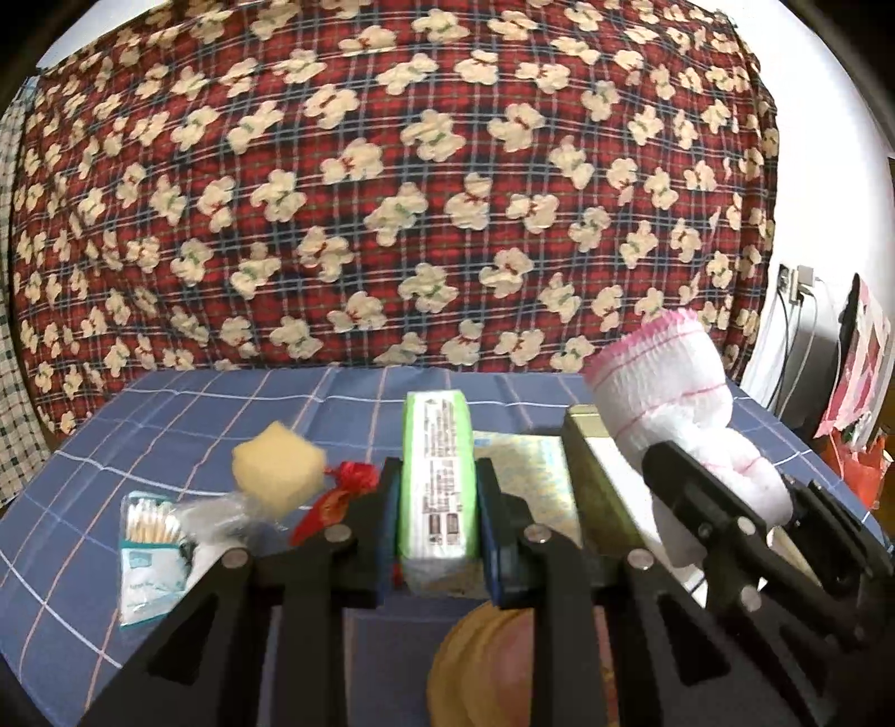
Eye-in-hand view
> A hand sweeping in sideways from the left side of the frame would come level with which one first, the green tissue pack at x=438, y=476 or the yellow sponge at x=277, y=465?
the yellow sponge
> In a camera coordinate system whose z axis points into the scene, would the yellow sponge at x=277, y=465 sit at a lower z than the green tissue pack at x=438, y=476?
no
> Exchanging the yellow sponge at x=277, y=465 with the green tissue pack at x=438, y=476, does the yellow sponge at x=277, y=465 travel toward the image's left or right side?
right
